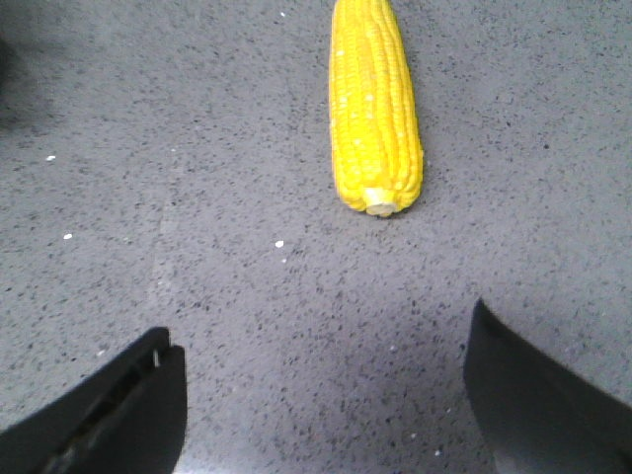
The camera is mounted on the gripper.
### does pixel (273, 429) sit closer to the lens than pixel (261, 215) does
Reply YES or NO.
YES

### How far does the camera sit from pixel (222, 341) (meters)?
0.267 m

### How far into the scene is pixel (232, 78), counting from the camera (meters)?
0.338 m

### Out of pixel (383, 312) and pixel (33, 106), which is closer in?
pixel (383, 312)

